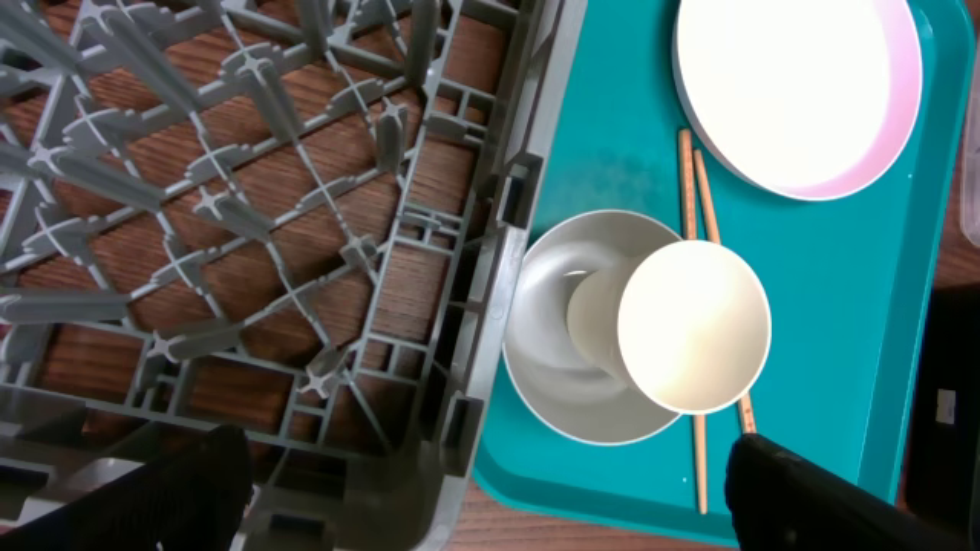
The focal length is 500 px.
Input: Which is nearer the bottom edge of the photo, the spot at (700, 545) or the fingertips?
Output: the spot at (700, 545)
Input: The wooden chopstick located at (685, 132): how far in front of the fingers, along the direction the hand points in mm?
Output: 252 mm
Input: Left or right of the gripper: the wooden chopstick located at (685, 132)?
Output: right
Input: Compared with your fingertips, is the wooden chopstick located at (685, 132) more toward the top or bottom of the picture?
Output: top
